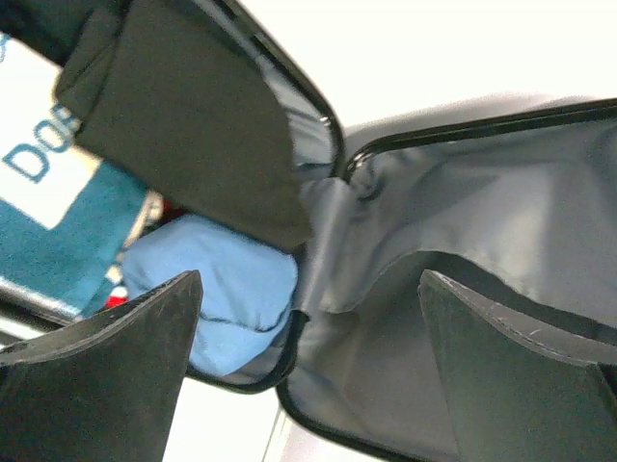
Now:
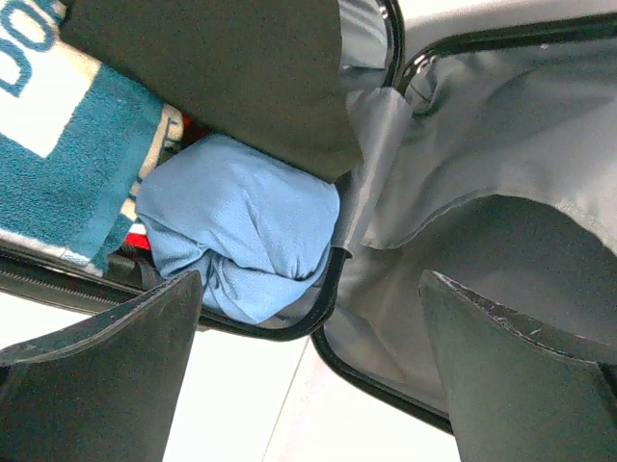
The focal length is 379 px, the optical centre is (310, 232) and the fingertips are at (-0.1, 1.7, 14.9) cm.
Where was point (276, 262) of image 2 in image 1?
[238, 314]
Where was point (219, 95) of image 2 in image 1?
[192, 183]
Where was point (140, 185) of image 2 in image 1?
[124, 253]
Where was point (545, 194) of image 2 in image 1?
[454, 247]
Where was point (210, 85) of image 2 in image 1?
[185, 175]
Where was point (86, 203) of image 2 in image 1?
[79, 266]
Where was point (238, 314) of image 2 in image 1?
[206, 364]
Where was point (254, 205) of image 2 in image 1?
[219, 266]
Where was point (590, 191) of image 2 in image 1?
[489, 242]
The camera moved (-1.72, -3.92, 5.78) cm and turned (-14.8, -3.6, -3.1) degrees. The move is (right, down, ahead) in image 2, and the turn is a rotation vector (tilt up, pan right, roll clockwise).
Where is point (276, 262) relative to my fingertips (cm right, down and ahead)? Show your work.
In image 1: (238, 314)
Lens distortion: small
Without the rotation = (238, 314) rotated by (14.8, 3.6, 3.1) degrees = (262, 211)
Parallax in y = 211 - 262 = -51 px
Pixels from centre = 211 - 232 = -21 px
Depth = (focal length · move down - pixels from centre · move ahead) / parallax = (379 · (-3.92) - (-21) · 5.78) / (-51) = (-1485.68 - (-121.38)) / (-51) = -1364.3 / (-51) = 26.8 cm
Right of the camera = (x - centre x) · depth / focal length = (276 - 310) · 26.8 / 379 = -2.4 cm
Down from the camera = (y - centre y) · depth / focal length = (262 - 232) · 26.8 / 379 = 2.1 cm
Offset = (right, down, depth) - fingertips = (-2.4, 2.1, 26.8) - (-0.1, 1.7, 14.9) = (-2.3, 0.4, 11.9) cm
Would the fingertips close on that exact spot? no
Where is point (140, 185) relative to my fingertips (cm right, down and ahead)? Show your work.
In image 1: (124, 253)
Lens distortion: small
Without the rotation = (124, 253) rotated by (14.8, 3.6, 3.1) degrees = (151, 145)
Parallax in y = 145 - 185 = -40 px
Pixels from centre = 145 - 232 = -87 px
Depth = (focal length · move down - pixels from centre · move ahead) / parallax = (379 · (-3.92) - (-87) · 5.78) / (-40) = (-1485.68 - (-502.86)) / (-40) = -982.82 / (-40) = 24.6 cm
Right of the camera = (x - centre x) · depth / focal length = (140 - 310) · 24.6 / 379 = -11.0 cm
Down from the camera = (y - centre y) · depth / focal length = (185 - 232) · 24.6 / 379 = -3.1 cm
Offset = (right, down, depth) - fingertips = (-11.0, -3.1, 24.6) - (-0.1, 1.7, 14.9) = (-10.9, -4.8, 9.7) cm
Would the fingertips close on that exact spot? no
